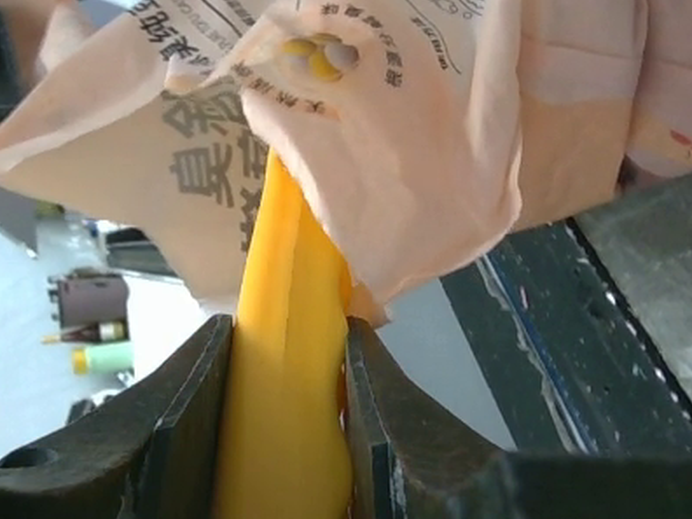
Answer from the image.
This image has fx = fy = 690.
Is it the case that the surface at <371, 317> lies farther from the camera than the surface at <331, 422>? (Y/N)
Y
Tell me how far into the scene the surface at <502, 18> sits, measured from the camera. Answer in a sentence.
The photo places the surface at <502, 18> at a depth of 17.8cm.
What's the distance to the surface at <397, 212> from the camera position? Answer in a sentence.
From the viewpoint of this photo, the surface at <397, 212> is 15.4cm away.
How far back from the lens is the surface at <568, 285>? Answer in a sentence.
Looking through the camera, the surface at <568, 285> is about 33.1cm away.
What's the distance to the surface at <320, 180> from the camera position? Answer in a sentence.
In this image, the depth of the surface at <320, 180> is roughly 15.2cm.
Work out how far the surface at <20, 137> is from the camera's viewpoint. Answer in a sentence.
The distance between the lens and the surface at <20, 137> is 19.9cm.
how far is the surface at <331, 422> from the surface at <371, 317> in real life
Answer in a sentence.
The distance from the surface at <371, 317> to the surface at <331, 422> is 3.6cm.
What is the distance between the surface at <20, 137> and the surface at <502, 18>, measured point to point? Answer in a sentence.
Measured in 3D, the distance from the surface at <20, 137> to the surface at <502, 18> is 14.2cm.
